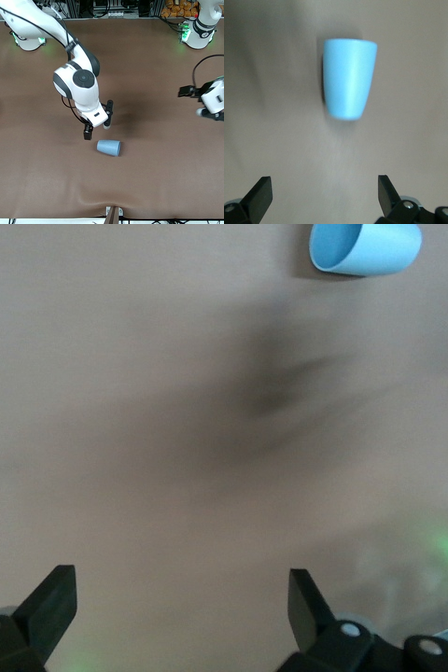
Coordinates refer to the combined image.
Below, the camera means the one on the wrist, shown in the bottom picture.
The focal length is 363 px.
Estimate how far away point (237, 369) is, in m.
0.452
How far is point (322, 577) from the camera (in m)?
0.660
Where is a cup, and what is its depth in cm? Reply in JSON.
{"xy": [365, 247], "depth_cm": 38.3}
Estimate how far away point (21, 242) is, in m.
0.334
